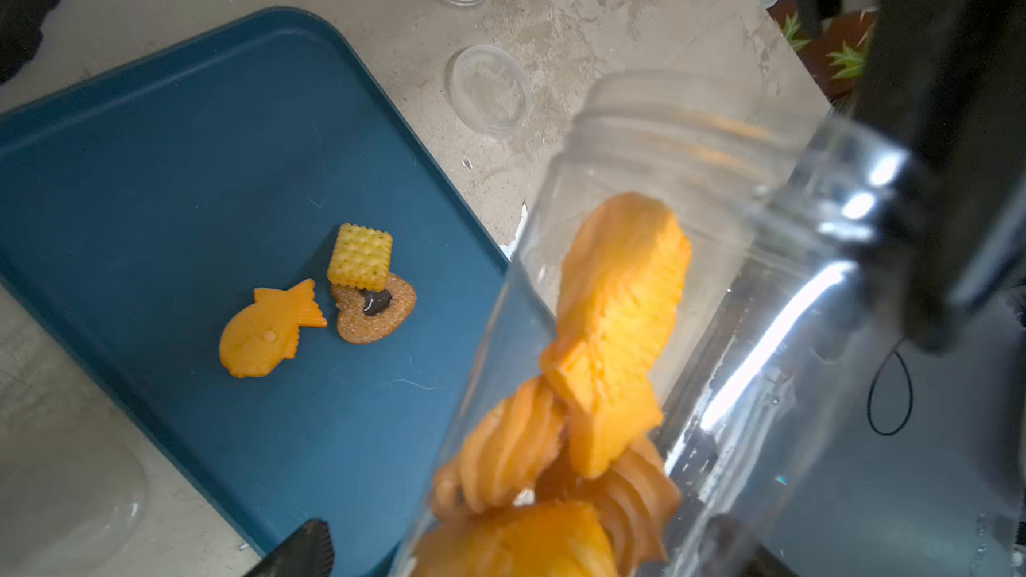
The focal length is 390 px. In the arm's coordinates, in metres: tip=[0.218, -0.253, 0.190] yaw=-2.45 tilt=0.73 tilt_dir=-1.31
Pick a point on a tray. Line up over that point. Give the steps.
Tray: at (149, 164)
Spot straight below the gripper: (519, 544)
Offset right in the picture ~ -0.164 m
Offset up in the picture ~ 0.159 m
Picture right, in the arm's axes = (cos(yaw), sin(yaw)) = (cos(-2.45), sin(-2.45)) = (-0.770, -0.638)
Picture up, in the arm's axes = (-sin(yaw), cos(yaw)) = (0.638, -0.770)
Move = offset right * picture right + offset up * picture up = -0.164 * (-0.770, -0.638) + 0.159 * (0.638, -0.770) = (0.228, -0.018) m
Goal = tip + move = (0.218, -0.253) + (0.228, -0.018) = (0.446, -0.271) m
Length of the move = sqrt(0.228**2 + (-0.018)**2) = 0.229 m
Lined up to begin with (within 0.02 m)? 0.229 >= 0.02, so no
